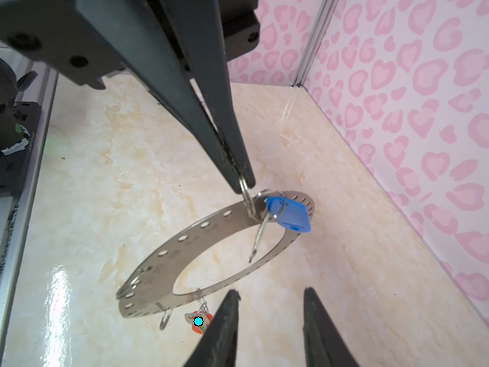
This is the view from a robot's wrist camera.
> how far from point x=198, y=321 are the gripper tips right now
Approx. 24.4 centimeters.
